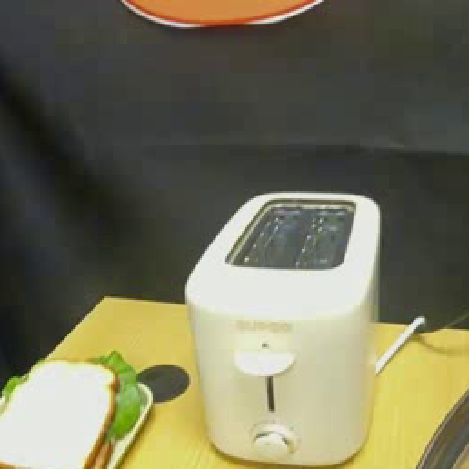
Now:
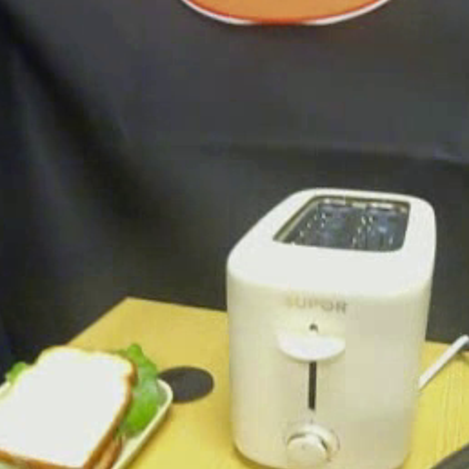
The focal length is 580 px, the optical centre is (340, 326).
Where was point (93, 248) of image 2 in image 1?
[68, 252]
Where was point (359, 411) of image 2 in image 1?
[316, 407]
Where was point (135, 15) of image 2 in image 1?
[82, 24]
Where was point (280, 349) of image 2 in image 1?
[237, 367]
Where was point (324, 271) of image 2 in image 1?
[276, 289]
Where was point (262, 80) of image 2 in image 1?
[212, 82]
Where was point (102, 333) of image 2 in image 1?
[86, 335]
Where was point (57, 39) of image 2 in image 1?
[9, 52]
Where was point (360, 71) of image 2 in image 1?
[306, 67]
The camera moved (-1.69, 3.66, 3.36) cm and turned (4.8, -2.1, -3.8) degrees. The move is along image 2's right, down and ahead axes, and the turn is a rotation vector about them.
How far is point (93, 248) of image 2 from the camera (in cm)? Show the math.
In image 1: (68, 252)
Lens distortion: too large to triangulate
Depth ≈ 69.8 cm
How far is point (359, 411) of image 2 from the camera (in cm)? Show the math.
In image 1: (316, 407)
Lens distortion: too large to triangulate
Depth ≈ 36.0 cm
